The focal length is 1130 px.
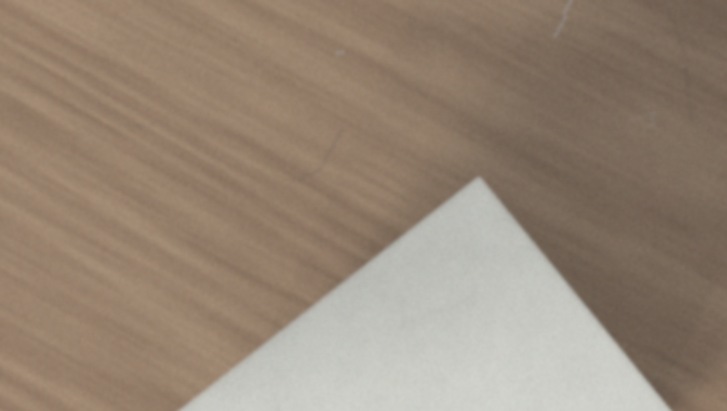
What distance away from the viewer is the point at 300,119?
0.556 feet

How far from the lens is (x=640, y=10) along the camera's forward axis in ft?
0.558

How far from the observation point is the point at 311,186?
168mm

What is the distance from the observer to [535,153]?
6.57 inches

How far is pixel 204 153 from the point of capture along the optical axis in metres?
0.169

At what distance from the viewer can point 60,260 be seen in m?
0.167

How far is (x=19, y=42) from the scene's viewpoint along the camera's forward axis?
0.174 m
